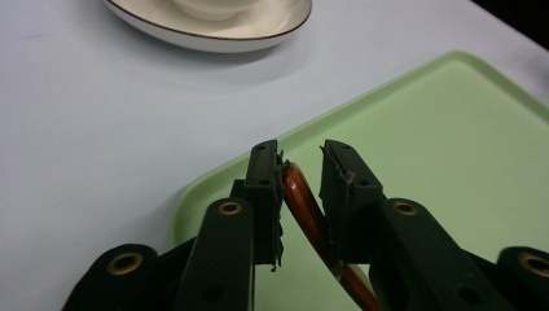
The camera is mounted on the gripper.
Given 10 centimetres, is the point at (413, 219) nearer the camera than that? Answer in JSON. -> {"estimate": true}
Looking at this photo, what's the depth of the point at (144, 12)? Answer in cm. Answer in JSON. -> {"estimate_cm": 21.9}
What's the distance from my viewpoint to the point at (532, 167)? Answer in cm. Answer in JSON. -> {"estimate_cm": 25.0}
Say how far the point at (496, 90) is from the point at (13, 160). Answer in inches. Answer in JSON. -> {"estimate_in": 16.7}
